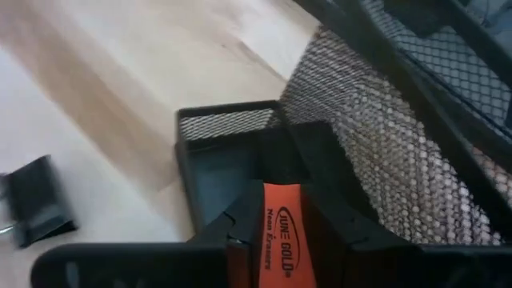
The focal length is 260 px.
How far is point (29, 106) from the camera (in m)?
0.135
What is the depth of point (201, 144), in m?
0.150
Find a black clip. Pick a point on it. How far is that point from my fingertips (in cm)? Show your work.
Where the fingertips would meet: at (282, 190), depth ≈ 10.9 cm
Black clip: at (32, 210), depth ≈ 10.2 cm
Ahead = object depth − fingertip depth = 10.2 − 10.9 = -0.7 cm
Right of the fingertips ≈ -10.0 cm
Down from the fingertips ≈ 0.7 cm
Total distance = √(ahead² + right² + down²) = √((-0.7)² + (-10.0)² + 0.7²) = 10.0 cm
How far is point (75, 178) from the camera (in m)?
0.125
